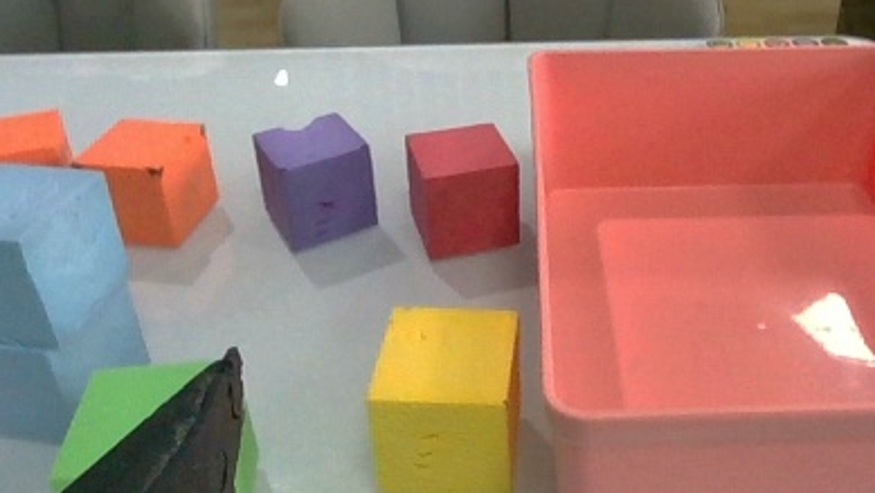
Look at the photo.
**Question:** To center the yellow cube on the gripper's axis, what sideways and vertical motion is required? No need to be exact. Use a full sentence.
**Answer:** To face the yellow cube head-on, the hand should translate 35 millimeters left and 200 millimeters down.

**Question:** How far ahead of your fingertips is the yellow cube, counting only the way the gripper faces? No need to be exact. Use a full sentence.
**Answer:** Projected onto the approach axis, the distance from the fingertips to the yellow cube comes to 216 millimeters.

